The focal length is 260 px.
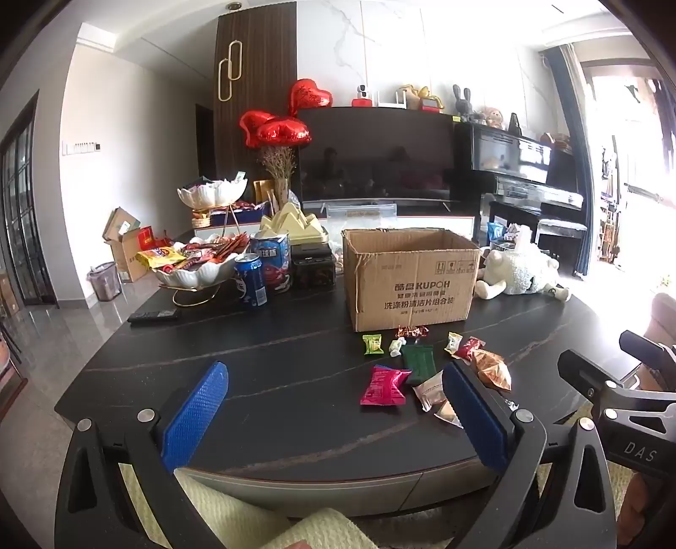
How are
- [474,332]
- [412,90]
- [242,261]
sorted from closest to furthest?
1. [474,332]
2. [242,261]
3. [412,90]

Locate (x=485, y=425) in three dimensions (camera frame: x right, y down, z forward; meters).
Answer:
(0.051, 0.047, 0.068)

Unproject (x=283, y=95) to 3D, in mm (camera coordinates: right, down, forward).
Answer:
(-385, -1437, 1531)

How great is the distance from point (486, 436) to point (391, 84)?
2.210m

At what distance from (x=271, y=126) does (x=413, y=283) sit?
4.755ft

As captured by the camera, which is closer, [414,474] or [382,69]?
[414,474]

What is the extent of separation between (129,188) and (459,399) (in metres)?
3.007

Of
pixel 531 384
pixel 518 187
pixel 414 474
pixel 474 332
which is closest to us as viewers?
pixel 414 474

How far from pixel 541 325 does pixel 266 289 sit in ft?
2.100

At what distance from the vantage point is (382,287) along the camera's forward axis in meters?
0.420

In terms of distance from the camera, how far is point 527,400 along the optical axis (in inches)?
10.82

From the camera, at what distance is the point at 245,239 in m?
0.597

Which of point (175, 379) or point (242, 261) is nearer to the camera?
point (175, 379)

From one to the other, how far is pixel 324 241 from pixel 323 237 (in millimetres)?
11

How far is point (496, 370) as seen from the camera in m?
0.298

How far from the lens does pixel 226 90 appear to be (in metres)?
1.413

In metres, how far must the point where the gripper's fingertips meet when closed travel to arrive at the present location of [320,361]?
0.283

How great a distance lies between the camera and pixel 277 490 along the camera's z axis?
8.75 inches

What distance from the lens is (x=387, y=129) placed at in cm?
159.1

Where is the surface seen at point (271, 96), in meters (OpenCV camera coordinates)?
(-0.472, -1.433, 1.527)

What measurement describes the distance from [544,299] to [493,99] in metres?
2.125

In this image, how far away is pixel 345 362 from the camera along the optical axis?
395 millimetres

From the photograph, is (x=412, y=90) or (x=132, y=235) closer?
(x=412, y=90)

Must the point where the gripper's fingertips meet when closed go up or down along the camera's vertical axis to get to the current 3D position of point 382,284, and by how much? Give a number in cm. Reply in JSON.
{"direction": "up", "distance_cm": 3.8}

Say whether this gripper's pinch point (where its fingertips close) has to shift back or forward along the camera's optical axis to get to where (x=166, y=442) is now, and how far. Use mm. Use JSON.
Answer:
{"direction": "back", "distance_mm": 75}

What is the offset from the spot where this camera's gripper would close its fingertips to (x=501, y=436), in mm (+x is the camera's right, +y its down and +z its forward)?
(51, 11, -73)

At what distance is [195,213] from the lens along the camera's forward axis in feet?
5.182
